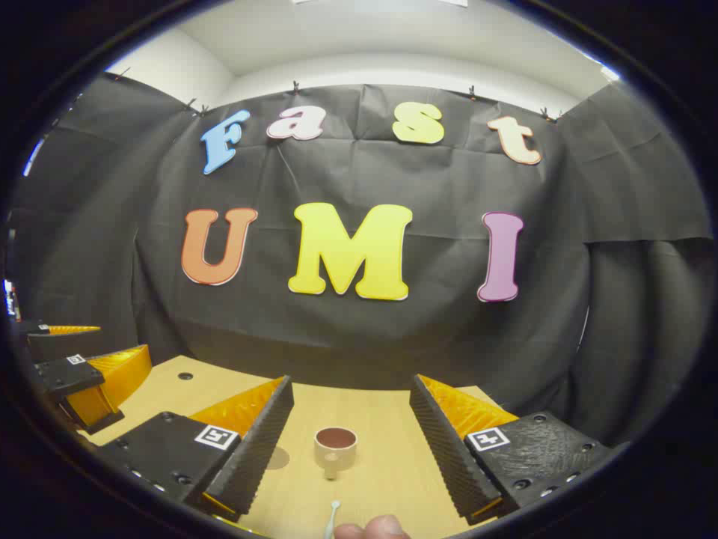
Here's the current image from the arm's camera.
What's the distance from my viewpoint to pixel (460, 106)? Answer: It's 763 mm away.
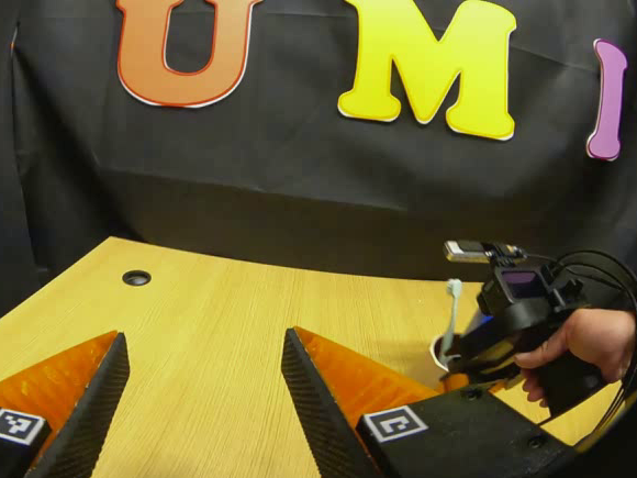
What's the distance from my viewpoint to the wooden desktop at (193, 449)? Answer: It's 290 mm away.
